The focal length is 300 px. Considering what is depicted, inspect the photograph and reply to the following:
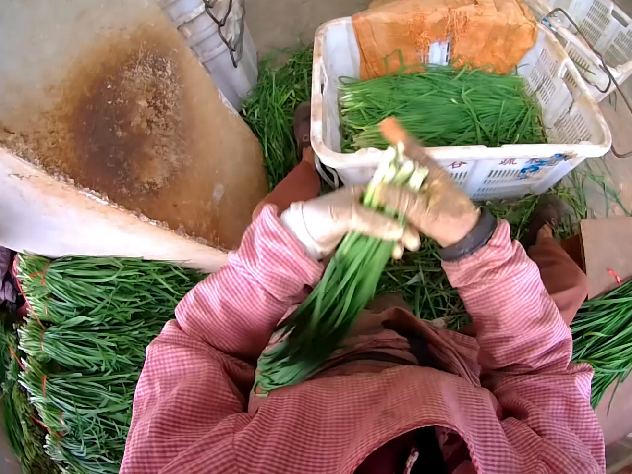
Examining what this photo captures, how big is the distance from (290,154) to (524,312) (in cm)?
83.0

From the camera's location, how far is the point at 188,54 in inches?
19.16

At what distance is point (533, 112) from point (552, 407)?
2.640ft

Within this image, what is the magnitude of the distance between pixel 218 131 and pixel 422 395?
603 millimetres

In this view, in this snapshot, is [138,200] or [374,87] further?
[374,87]

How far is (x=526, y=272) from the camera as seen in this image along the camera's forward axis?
0.225 metres

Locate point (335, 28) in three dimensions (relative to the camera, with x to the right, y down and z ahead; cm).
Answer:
(3.3, -54.9, 63.4)

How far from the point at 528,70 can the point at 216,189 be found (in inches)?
37.66

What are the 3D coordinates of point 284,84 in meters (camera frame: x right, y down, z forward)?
(-0.125, -0.528, 0.929)

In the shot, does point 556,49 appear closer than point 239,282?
No

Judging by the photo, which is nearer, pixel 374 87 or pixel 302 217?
pixel 302 217

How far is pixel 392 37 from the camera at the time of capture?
2.130 ft

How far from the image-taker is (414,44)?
661 mm

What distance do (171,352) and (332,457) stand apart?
0.172m

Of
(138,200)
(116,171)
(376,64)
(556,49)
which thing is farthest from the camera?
(376,64)

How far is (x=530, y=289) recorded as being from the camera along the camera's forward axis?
0.225 m

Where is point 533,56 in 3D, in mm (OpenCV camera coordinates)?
(632, -543, 572)

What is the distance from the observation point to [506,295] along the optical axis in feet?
0.742

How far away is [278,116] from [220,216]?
472mm

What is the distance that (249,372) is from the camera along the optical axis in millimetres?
299

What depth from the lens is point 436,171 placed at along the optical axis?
246mm

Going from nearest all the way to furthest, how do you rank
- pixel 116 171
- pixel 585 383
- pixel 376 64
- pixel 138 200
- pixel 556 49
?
pixel 585 383 < pixel 116 171 < pixel 138 200 < pixel 556 49 < pixel 376 64

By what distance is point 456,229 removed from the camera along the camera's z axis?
0.233m
